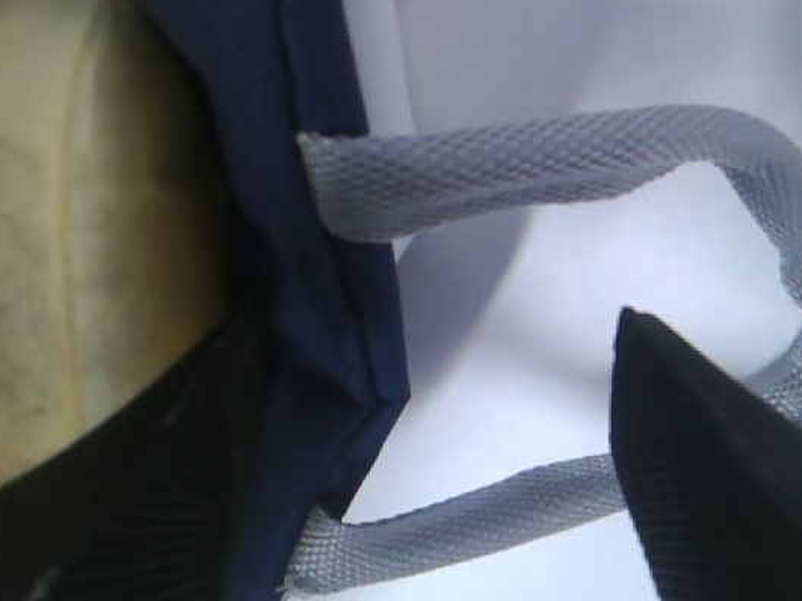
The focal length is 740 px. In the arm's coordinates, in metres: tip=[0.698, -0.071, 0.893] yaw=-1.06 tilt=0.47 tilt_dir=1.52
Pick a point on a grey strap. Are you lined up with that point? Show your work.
Grey strap: pixel (384, 189)
Going straight down, the gripper lands at: (562, 241)
Error right in the image ≈ -0.008 m
Error up in the image ≈ 0.029 m
Image right, in the arm's axes = (cos(yaw), sin(yaw)) = (cos(-1.06), sin(-1.06)) = (0.489, -0.872)
Image up, in the arm's axes = (-sin(yaw), cos(yaw)) = (0.872, 0.489)
Move = error right × image right + error up × image up = -0.008 × (0.489, -0.872) + 0.029 × (0.872, 0.489) = (0.021, 0.021) m
Goal = tip + move = (0.698, -0.071) + (0.021, 0.021) = (0.719, -0.050) m
Distance to move = √(0.021² + 0.021²) = 0.030 m
Lined up (within 0.02 m)? 0.030 ≥ 0.02, so no
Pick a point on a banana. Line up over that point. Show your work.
Banana: pixel (89, 268)
Going straight down, the gripper lands at: (562, 241)
Error right in the image ≈ -0.063 m
Error up in the image ≈ 0.012 m, ignoring height (the point only appears below the landing spot because of the viewpoint)
Image right, in the arm's axes = (cos(yaw), sin(yaw)) = (cos(-1.06), sin(-1.06)) = (0.489, -0.872)
Image up, in the arm's axes = (-sin(yaw), cos(yaw)) = (0.872, 0.489)
Move = error right × image right + error up × image up = -0.063 × (0.489, -0.872) + 0.012 × (0.872, 0.489) = (-0.020, 0.061) m
Goal = tip + move = (0.698, -0.071) + (-0.020, 0.061) = (0.678, -0.010) m
Distance to move = √((-0.020)² + 0.061²) = 0.064 m
Already lined up (within 0.02 m)? 0.064 ≥ 0.02, so no
